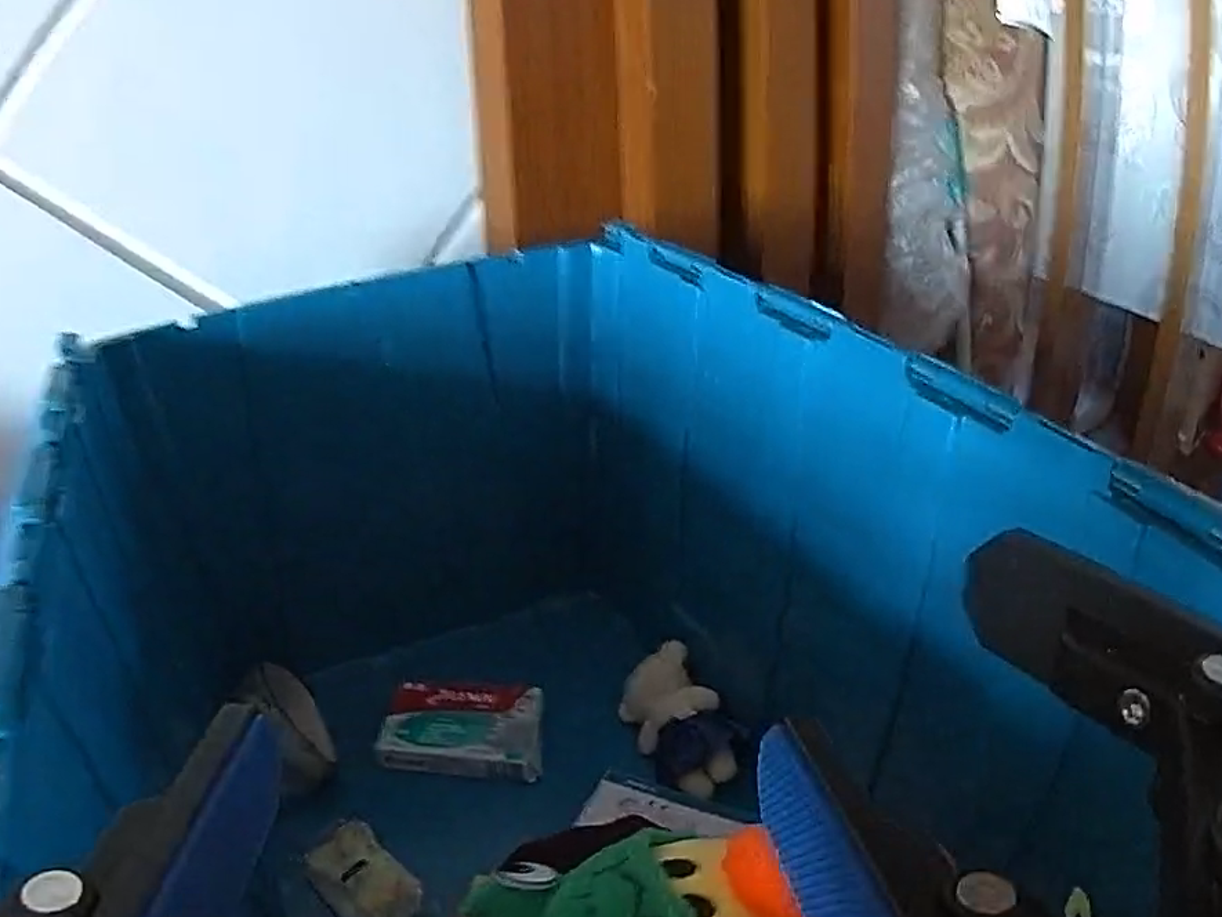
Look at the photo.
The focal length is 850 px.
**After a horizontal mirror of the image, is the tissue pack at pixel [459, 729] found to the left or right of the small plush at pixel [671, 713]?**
Right.

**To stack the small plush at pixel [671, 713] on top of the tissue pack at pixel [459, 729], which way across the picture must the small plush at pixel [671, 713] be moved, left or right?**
Left.

